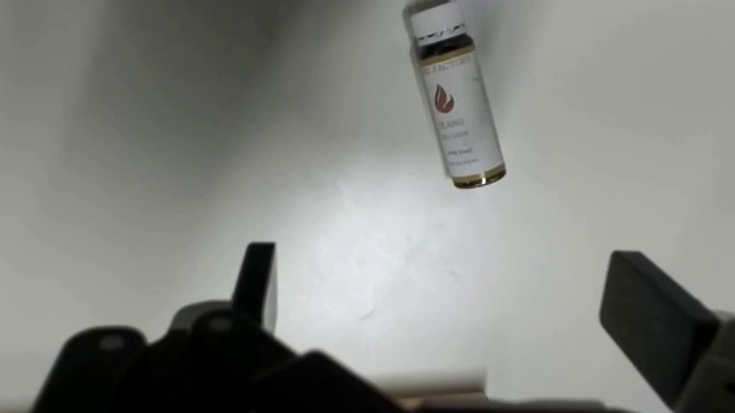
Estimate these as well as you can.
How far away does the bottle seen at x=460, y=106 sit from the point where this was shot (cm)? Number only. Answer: 26
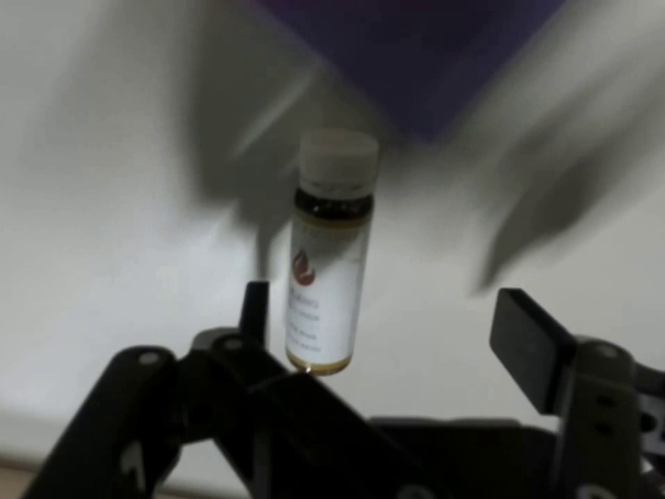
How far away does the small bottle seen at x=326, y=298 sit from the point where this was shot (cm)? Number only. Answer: 16
